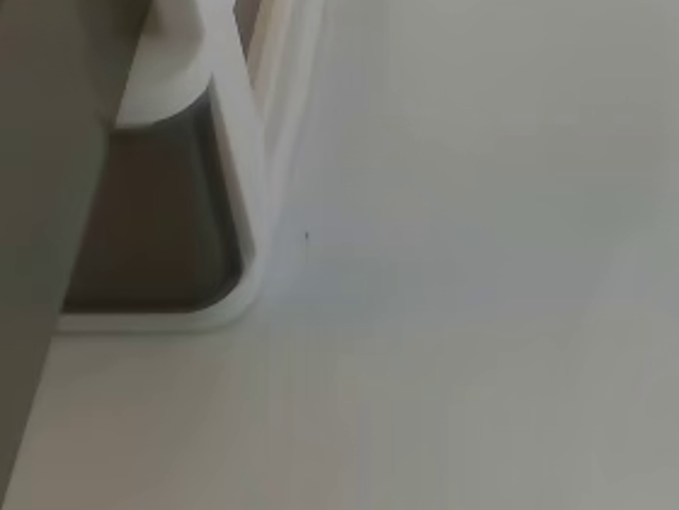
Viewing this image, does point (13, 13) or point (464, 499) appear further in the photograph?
point (464, 499)

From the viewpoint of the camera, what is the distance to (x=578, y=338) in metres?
0.411

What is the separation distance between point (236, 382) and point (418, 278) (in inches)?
2.40

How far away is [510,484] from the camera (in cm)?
38.3

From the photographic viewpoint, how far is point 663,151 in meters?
0.454

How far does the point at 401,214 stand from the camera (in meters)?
0.449

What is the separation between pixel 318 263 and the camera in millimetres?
439

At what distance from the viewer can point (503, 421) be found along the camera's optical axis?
1.300 feet

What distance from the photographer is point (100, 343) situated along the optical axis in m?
0.429

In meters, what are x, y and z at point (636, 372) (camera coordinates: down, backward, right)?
(0.033, -0.401, 0.081)

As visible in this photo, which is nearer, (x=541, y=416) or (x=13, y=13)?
(x=13, y=13)

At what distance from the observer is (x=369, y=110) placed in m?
0.477

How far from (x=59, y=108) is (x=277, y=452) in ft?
0.421

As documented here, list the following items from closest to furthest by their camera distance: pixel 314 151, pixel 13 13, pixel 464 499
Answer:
1. pixel 13 13
2. pixel 464 499
3. pixel 314 151

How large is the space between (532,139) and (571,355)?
0.281 ft

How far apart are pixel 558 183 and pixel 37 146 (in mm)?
199

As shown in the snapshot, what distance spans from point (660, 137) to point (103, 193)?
0.178m

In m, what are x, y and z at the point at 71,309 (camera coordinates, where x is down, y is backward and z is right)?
(0.015, -0.425, -0.074)

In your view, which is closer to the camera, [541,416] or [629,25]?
[541,416]

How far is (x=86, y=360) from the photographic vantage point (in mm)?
425

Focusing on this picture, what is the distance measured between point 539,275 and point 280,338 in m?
0.077

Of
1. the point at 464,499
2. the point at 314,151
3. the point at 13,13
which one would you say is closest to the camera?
the point at 13,13

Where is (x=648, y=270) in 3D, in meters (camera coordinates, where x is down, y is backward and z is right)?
(0.005, -0.424, 0.090)
